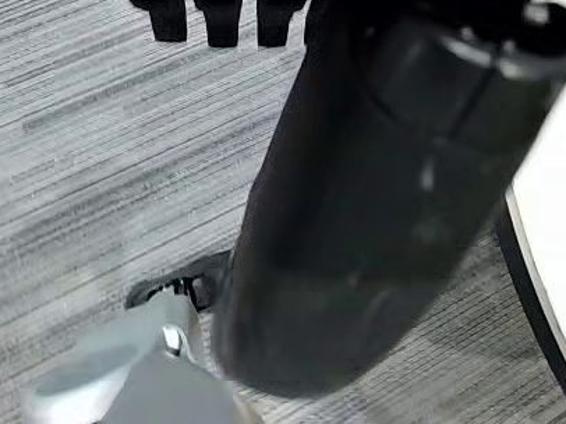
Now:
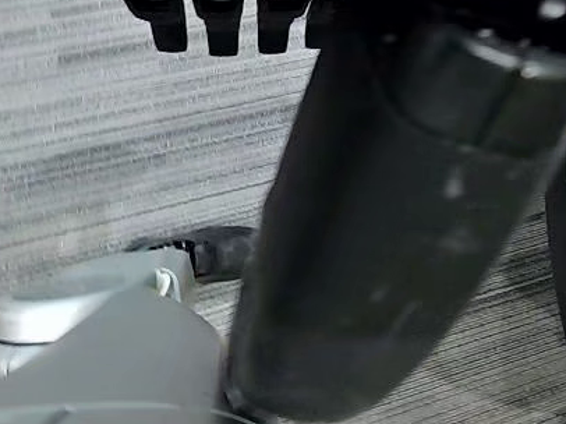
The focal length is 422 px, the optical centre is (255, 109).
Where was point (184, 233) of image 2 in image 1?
[181, 268]
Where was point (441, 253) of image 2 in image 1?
on the gripper
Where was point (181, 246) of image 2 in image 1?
[180, 284]
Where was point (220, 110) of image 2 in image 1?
[191, 141]
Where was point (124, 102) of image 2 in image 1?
[97, 154]
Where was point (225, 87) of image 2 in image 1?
[191, 117]
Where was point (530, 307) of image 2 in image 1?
hidden
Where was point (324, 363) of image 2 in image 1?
on the gripper
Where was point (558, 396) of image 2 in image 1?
hidden
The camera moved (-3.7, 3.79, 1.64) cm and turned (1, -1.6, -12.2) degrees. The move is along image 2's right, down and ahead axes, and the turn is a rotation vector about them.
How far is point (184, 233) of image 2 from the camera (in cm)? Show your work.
Match in image 1: (181, 268)
Lens distortion: small
Corrected for the turn = (181, 268) rotated by (-1, 1.6, 12.2) degrees = (160, 257)
Disparity in x = 160 - 184 = -24 px
Pixels from centre = 160 - 255 = -95 px
Depth = (focal length × move right - pixels from centre × move ahead) / disparity = (422 × (-3.7) - (-95) × 1.64) / (-24) = (-1561.4 - (-155.8)) / (-24) = -1405.6 / (-24) = 58.6 cm
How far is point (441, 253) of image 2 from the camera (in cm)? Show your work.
Match in image 1: it moves with the camera, so can't triangulate
Depth by eye ≈ 5.7 cm
